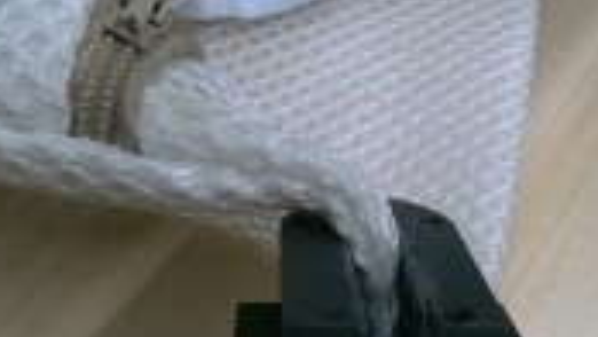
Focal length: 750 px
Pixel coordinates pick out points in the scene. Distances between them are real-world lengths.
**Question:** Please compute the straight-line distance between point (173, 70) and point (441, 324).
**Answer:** 6.6 centimeters

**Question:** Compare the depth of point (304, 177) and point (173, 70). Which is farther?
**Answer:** Point (173, 70)

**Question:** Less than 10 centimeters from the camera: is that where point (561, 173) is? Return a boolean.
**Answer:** False

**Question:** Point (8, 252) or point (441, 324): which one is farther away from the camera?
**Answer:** Point (8, 252)

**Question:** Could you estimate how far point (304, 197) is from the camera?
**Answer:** 9.6 centimeters

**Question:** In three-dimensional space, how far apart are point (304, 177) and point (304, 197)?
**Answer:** 0.3 centimeters

